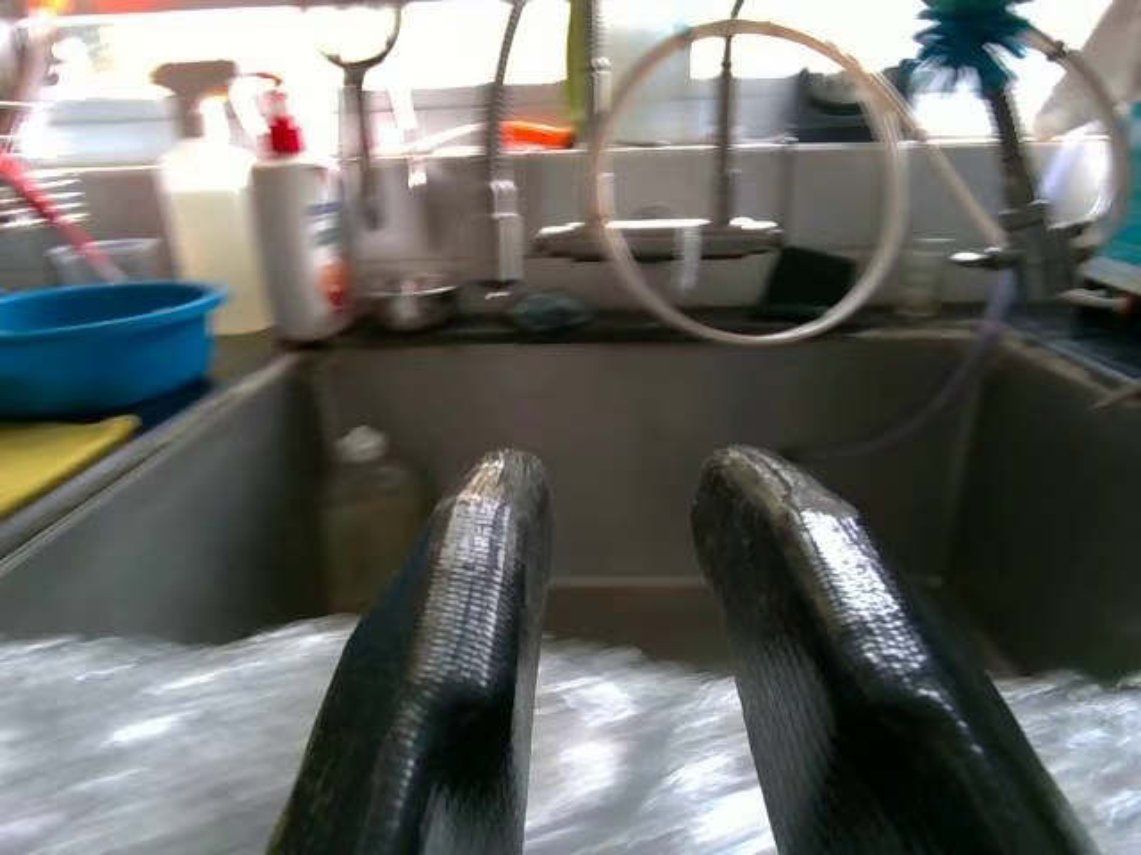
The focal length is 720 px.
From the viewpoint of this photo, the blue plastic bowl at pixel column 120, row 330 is 0.403 meters away.
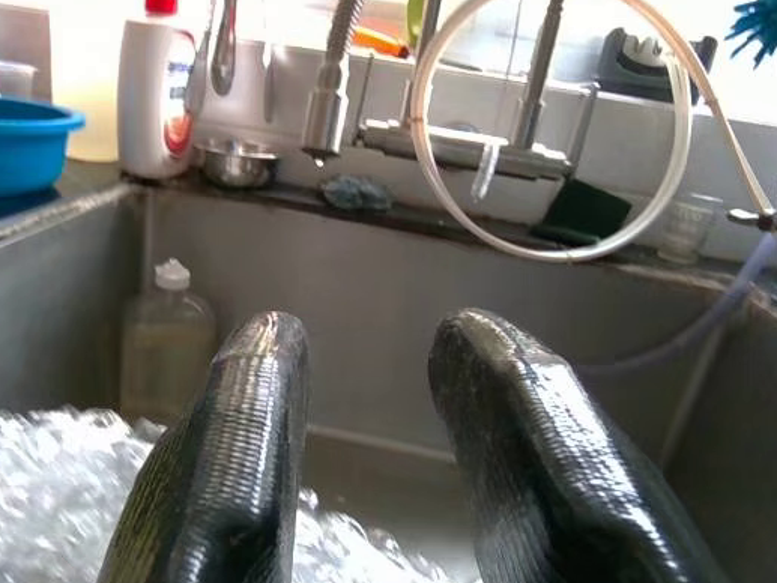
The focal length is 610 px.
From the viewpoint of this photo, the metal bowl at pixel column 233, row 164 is 0.548 meters away.
